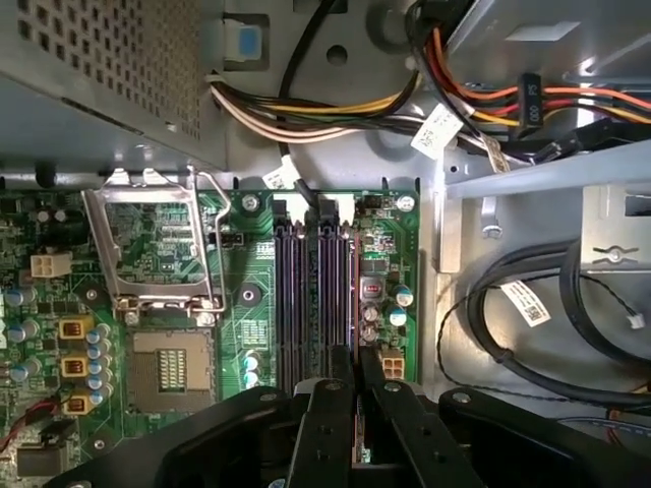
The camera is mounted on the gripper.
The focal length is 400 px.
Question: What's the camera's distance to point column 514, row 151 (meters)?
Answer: It's 0.167 m away.

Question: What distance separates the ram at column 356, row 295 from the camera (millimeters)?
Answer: 182 mm.

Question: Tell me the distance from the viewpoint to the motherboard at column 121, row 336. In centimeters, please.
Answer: Approximately 19.0 cm.

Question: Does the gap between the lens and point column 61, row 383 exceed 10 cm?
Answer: yes

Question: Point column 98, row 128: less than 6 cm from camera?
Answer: no

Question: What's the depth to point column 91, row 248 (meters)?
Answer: Approximately 0.187 m.

